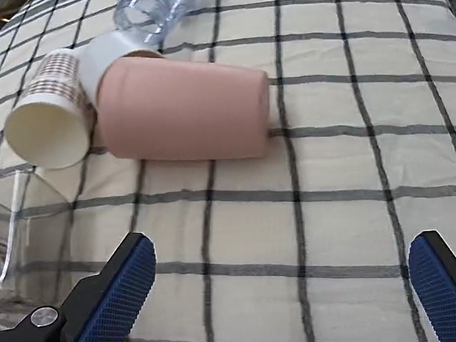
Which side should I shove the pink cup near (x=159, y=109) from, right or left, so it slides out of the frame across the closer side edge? right
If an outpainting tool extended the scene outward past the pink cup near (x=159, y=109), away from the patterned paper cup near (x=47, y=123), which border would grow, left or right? right
